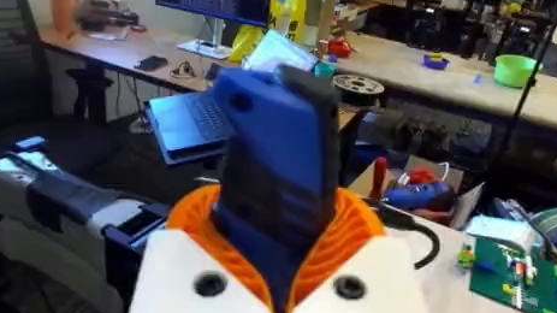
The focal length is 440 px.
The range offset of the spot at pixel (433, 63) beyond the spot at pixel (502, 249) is 1.60 metres.
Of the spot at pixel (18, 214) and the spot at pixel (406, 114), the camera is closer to the spot at pixel (18, 214).
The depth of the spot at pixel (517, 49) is 2.62 metres.
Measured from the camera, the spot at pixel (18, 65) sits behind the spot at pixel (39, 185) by 1.45 metres.
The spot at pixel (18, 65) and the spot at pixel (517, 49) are 2.64 metres apart.
